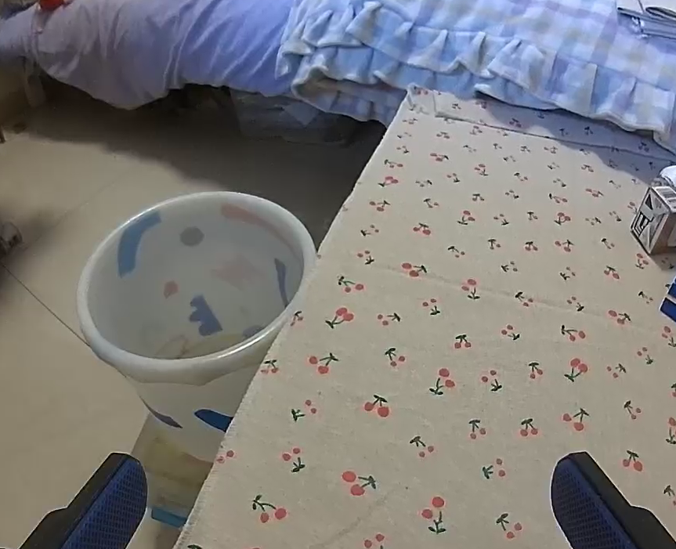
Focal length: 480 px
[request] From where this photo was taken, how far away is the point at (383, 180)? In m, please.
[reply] 0.423
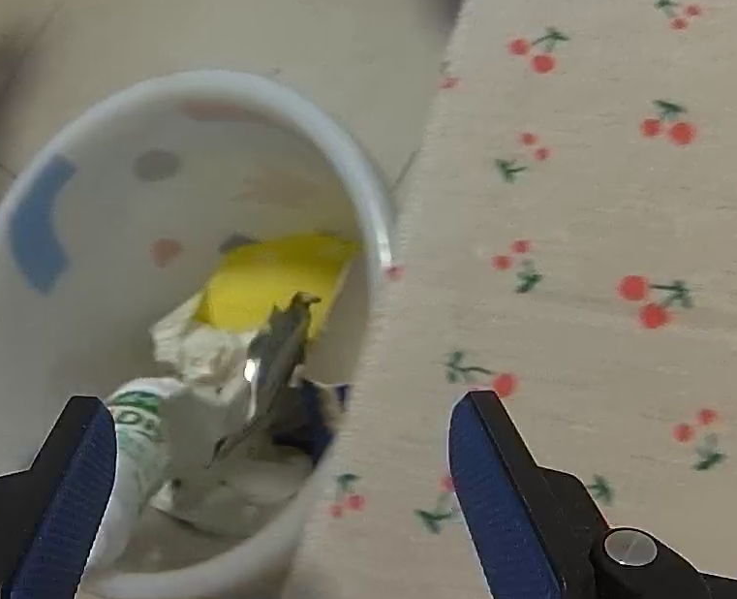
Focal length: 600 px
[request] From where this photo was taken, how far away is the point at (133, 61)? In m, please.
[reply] 0.761
